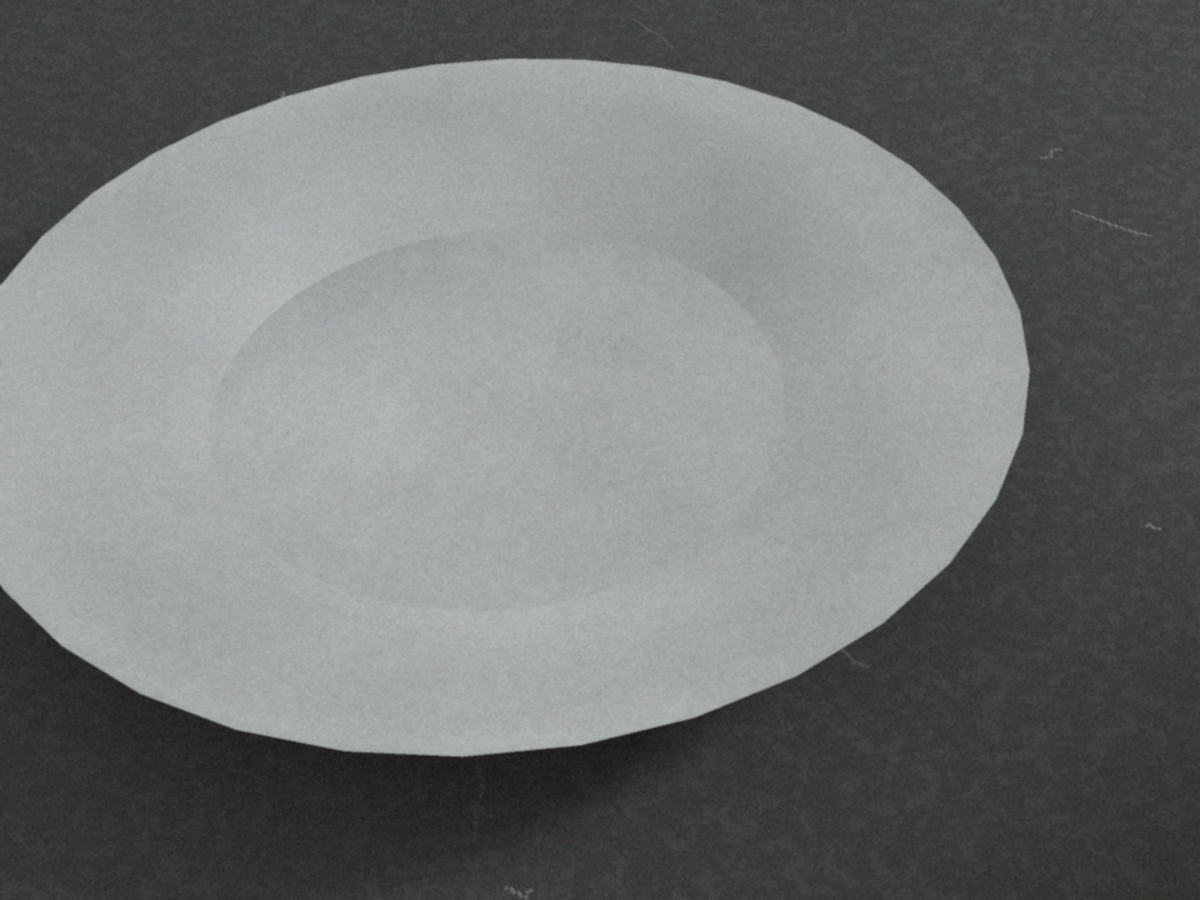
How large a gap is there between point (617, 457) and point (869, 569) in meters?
0.052

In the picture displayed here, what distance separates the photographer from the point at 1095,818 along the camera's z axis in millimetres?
217

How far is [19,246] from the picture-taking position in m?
0.318

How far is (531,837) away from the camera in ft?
0.714

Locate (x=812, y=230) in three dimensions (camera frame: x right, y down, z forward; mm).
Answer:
(37, -38, 293)

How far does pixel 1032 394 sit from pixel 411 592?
0.108 meters

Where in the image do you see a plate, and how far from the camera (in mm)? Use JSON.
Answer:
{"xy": [497, 406], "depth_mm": 274}

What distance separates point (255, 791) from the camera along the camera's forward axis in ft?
0.736

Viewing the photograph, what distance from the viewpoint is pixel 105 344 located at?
0.905 ft

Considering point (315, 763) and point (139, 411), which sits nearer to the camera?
point (315, 763)

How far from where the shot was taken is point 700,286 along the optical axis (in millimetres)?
295

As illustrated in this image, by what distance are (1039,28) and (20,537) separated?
242 millimetres

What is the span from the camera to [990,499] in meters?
0.234

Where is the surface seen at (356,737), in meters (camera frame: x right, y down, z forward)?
(-0.030, 0.035, 0.207)

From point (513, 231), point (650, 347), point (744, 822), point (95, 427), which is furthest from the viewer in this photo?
point (513, 231)

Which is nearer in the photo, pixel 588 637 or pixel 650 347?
pixel 588 637

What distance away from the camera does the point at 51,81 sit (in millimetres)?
363

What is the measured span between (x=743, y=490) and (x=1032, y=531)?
1.73 inches
